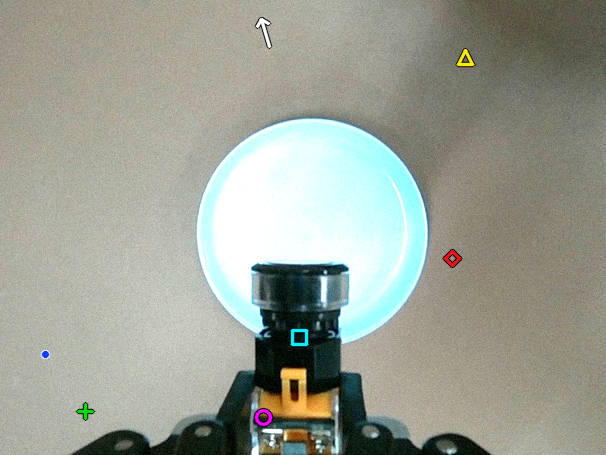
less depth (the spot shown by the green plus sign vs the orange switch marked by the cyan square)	the orange switch marked by the cyan square
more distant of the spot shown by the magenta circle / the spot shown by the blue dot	the spot shown by the blue dot
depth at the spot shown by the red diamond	369mm
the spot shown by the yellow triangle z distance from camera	342mm
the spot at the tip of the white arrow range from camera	346mm
